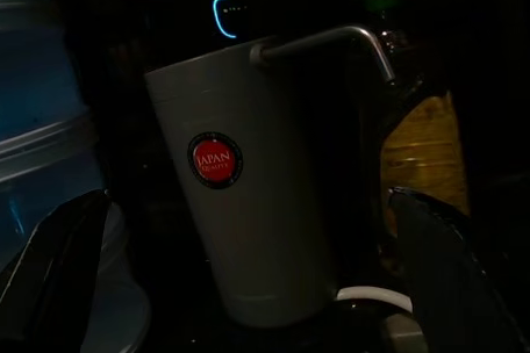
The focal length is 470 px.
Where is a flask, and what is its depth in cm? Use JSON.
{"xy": [246, 188], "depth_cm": 36.2}
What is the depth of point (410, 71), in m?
0.37
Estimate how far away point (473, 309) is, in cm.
7.3
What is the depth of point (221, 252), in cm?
39.1
